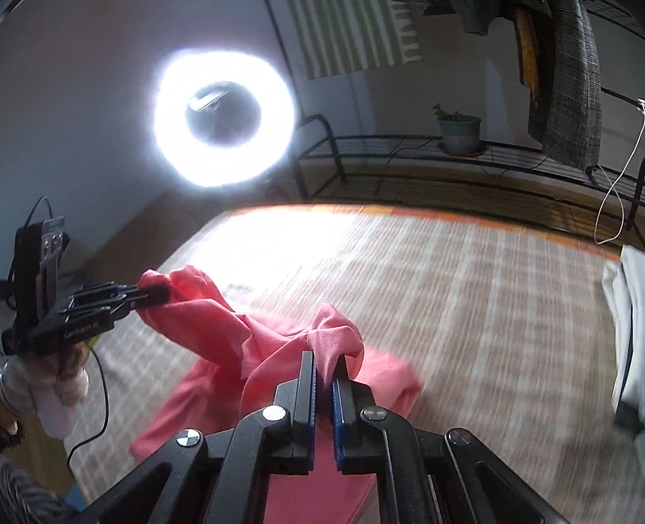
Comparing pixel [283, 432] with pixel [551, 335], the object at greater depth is pixel [551, 335].
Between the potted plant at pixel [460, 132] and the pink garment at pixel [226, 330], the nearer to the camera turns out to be the pink garment.
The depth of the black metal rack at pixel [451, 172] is 43.3 inches.
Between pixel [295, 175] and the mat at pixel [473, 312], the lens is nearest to the mat at pixel [473, 312].
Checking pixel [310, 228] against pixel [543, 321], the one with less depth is pixel [543, 321].
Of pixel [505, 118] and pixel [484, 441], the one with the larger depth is pixel [505, 118].
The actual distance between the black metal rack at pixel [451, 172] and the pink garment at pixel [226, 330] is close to 46.9 inches.
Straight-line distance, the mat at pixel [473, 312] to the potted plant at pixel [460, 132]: 28.6 inches.
